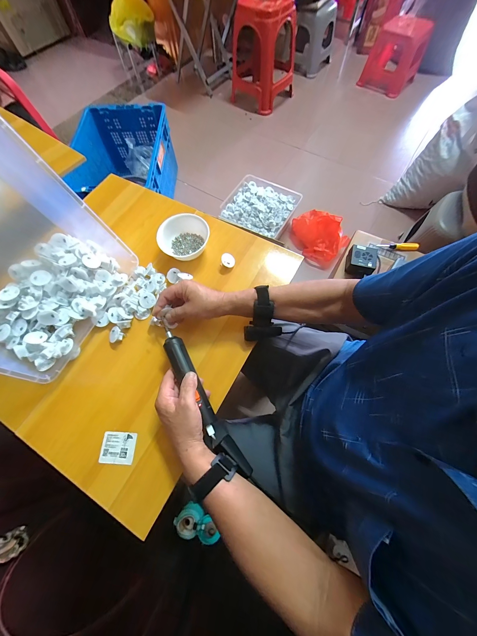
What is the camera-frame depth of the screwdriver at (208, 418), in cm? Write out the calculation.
Edges: (162, 320), (247, 478)
Real size across the view: about 31.9 cm
Size in the image = sqrt((247 - 162)^2 + (478 - 320)^2) = 179 px
Focal length: about 240 px
Depth = focal length * real size / size in the image = 240 * 31.9 / 179 = 42.8 cm
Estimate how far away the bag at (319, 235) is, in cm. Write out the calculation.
Edges: (321, 211), (321, 268)
Real size across the view: about 27.6 cm
Size in the image = 268 - 211 = 57 px
Depth = focal length * real size / size in the image = 240 * 27.6 / 57 = 116.2 cm
